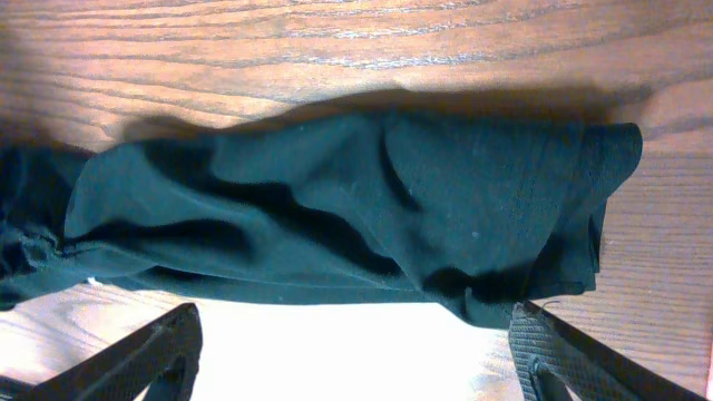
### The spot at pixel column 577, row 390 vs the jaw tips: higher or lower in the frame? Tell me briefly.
The spot at pixel column 577, row 390 is lower in the frame.

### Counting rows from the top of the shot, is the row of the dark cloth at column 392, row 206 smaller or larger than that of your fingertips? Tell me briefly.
The row number is smaller for the dark cloth at column 392, row 206.

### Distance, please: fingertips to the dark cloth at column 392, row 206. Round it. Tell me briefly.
approx 11 cm

